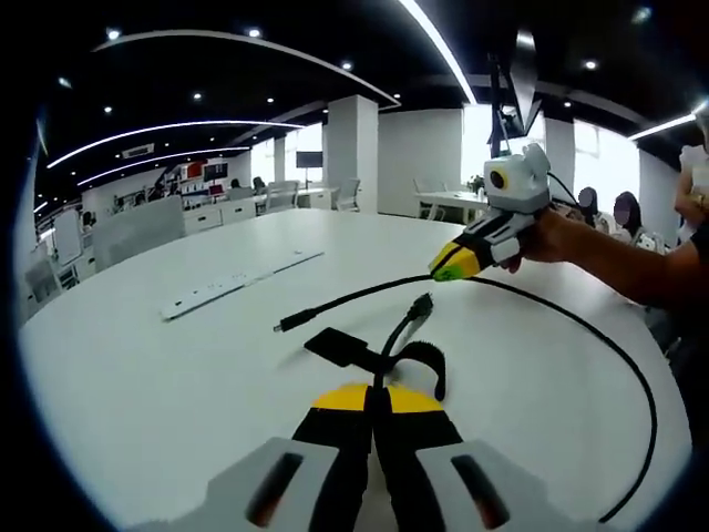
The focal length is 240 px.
Q1. what depth is the point at 376,129 at
(A) 417 centimetres (B) 238 centimetres (C) 135 centimetres
A1. A

Q2. Tell me the distance from the viewpoint to the point at 340,303.
(A) 12 centimetres (B) 52 centimetres (C) 25 centimetres
A2. C

Q3. How far off is the point at 535,306 from whoever took this picture?
(A) 24 centimetres (B) 11 centimetres
A3. A

Q4. how far apart the point at 535,306 and the point at 274,130
(A) 730 centimetres (B) 399 centimetres
A4. A

